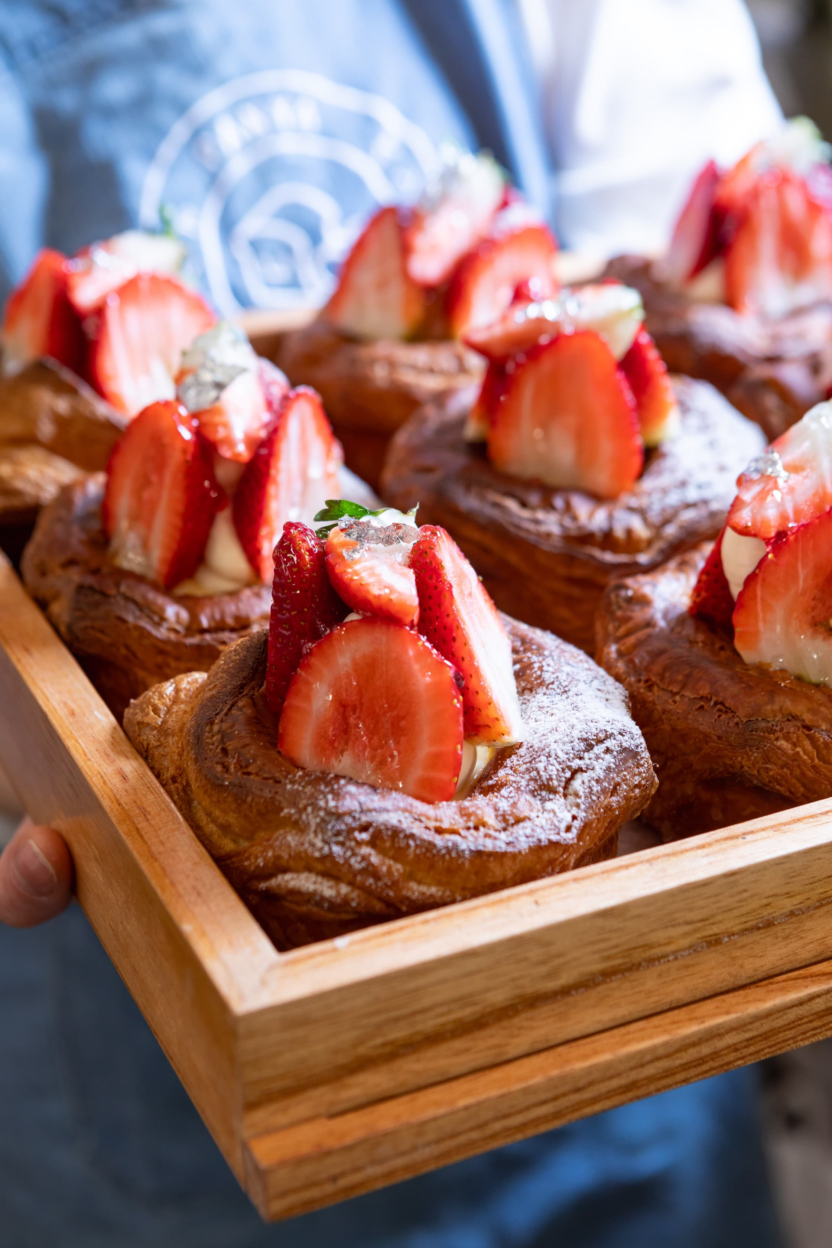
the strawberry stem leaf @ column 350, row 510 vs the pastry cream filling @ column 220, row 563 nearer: the strawberry stem leaf
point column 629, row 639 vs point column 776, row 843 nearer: point column 776, row 843
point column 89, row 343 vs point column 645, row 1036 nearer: point column 645, row 1036
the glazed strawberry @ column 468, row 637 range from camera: 35.3 cm
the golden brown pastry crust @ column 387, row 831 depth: 33.4 cm
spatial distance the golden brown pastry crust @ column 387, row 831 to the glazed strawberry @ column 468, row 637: 4.2 cm
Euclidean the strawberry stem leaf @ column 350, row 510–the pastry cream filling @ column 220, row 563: 7.6 cm
